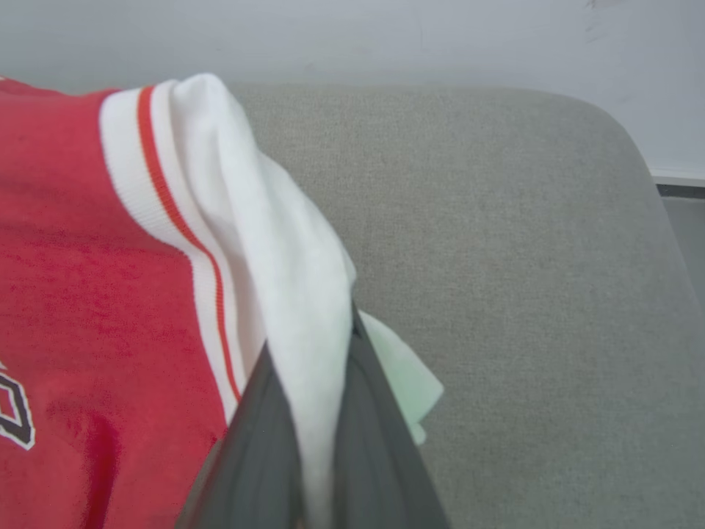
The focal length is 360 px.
Between point 453,78 and point 640,386, the one that comes first in depth is point 640,386.
Between point 404,49 and point 262,124, the one that comes first in depth is point 262,124.
Between point 322,123 and point 484,54, the one that comes first in depth is point 322,123.
Point 700,442 appears at a camera distance of 25 cm.
